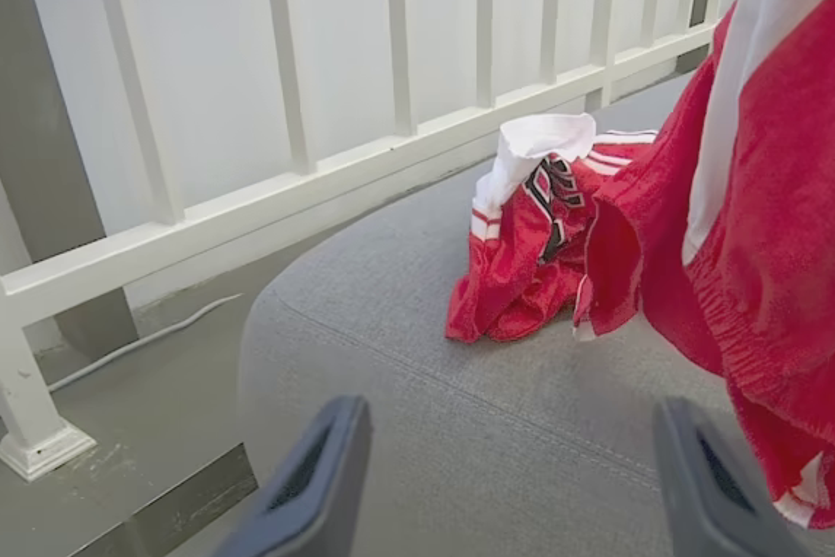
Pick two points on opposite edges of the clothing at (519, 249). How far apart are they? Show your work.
Actual span: about 16.7 cm
Edge pixels: (475, 340), (586, 115)
Apparent span = sqrt((586 - 475)^2 + (340 - 115)^2) = 251 px
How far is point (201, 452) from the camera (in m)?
0.742
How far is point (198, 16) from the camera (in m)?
0.937
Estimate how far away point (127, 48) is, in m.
0.658
